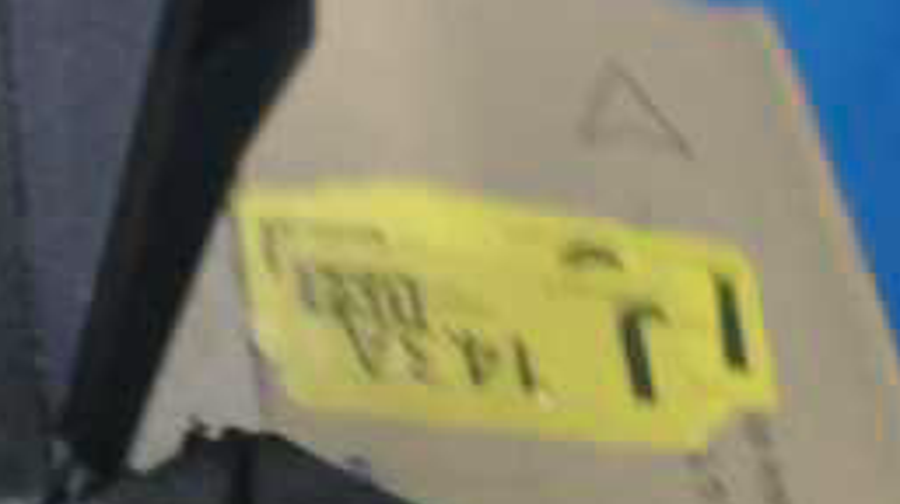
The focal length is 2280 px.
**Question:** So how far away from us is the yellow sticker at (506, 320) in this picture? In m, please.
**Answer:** 0.245 m

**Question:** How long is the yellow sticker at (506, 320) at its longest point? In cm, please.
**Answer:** 5.9 cm

